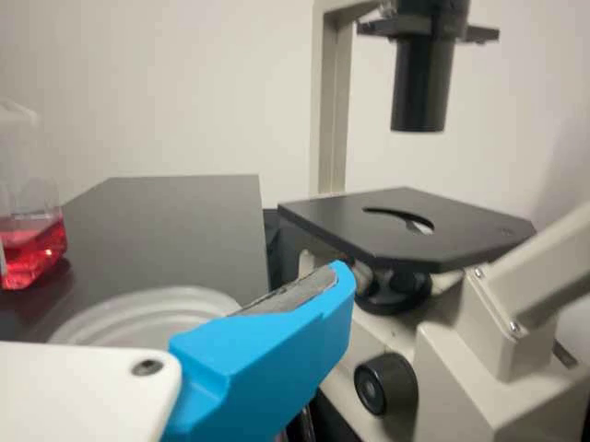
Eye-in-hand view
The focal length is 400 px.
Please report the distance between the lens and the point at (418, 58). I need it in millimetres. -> approx. 316mm
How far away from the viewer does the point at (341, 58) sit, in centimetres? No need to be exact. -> approx. 44cm
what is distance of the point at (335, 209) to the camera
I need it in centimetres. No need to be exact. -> approx. 39cm
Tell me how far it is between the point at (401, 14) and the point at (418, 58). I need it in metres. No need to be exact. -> approx. 0.04m
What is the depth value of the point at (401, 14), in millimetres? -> approx. 299mm
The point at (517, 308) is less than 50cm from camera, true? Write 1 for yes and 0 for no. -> 1
